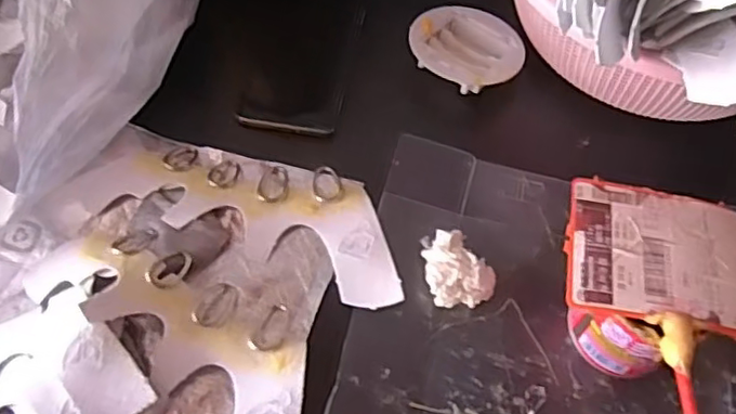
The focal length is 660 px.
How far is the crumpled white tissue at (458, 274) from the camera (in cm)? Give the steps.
Edges: (452, 230), (452, 308)
Physical size ≈ 4.9 cm
Apparent size = 308 - 230 = 78 px
Distance = focal length * physical size / apparent size = 660 * 4.9 / 78 = 41.5 cm
